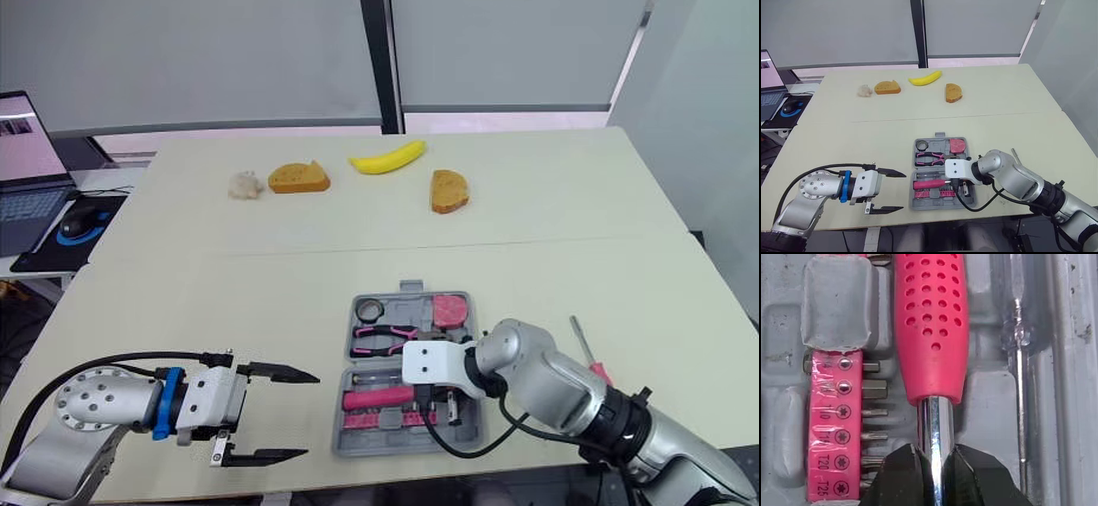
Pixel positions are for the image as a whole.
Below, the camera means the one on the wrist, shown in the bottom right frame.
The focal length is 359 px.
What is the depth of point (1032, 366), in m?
0.114
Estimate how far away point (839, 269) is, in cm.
11.3
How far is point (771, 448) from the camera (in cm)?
11.6
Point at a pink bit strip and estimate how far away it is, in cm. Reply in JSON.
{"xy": [838, 433], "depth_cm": 10.9}
